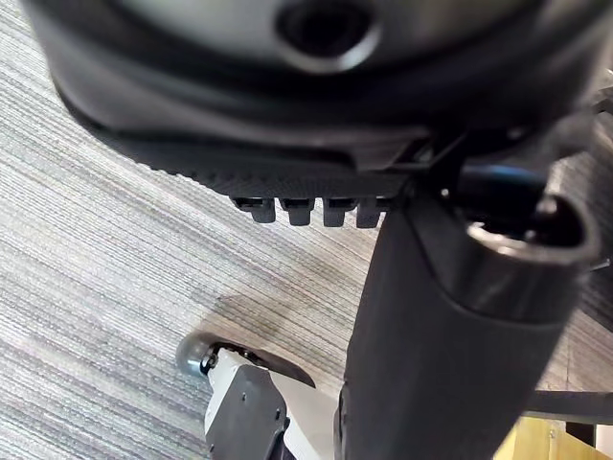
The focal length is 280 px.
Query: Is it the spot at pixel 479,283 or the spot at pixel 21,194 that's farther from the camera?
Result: the spot at pixel 21,194
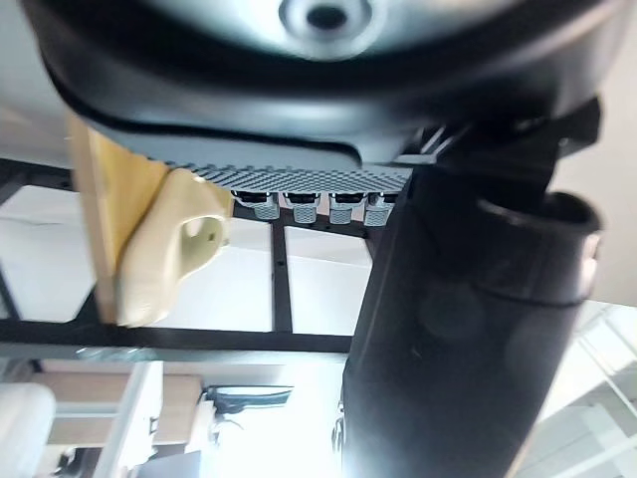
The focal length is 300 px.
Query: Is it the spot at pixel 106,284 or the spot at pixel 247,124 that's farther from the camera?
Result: the spot at pixel 106,284
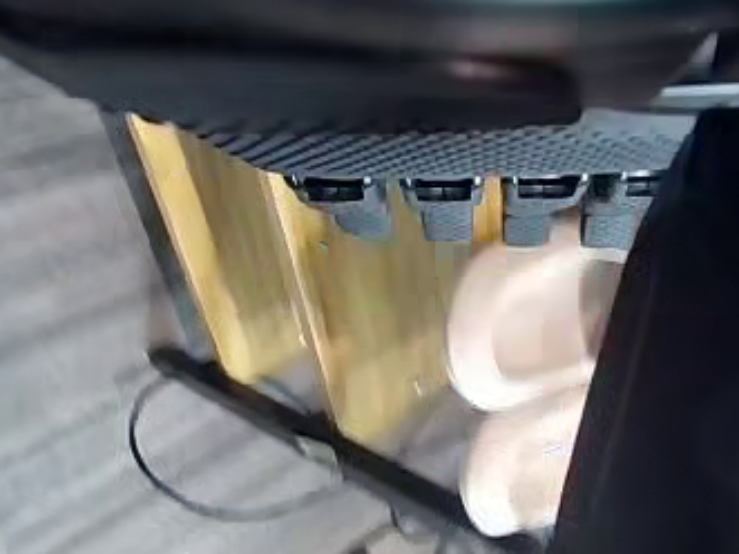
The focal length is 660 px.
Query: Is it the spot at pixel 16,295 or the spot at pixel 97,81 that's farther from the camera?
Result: the spot at pixel 16,295
